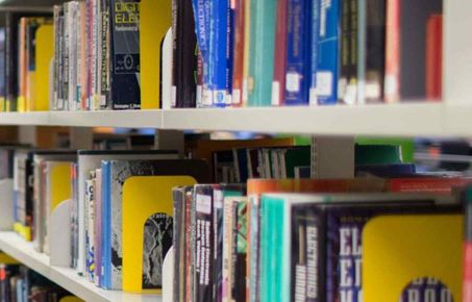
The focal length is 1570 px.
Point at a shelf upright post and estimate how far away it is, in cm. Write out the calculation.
Pixel: (332, 157)
Endpoints: (312, 157), (354, 158)
Size in pixels = √((354 − 312)² + (158 − 157)²) = 42 px
Actual size ≈ 6.9 cm
Depth = focal length × actual size ÷ size in pixels = 1570 × 6.9 ÷ 42 = 257.9 cm
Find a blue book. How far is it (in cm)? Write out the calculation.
Pixel: (106, 226)
Endpoints: (106, 161), (106, 288)
Size in pixels = 288 − 161 = 127 px
Actual size ≈ 24.9 cm
Depth = focal length × actual size ÷ size in pixels = 1570 × 24.9 ÷ 127 = 307.8 cm
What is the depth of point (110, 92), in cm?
305.3
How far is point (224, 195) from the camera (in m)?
2.494
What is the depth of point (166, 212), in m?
3.029
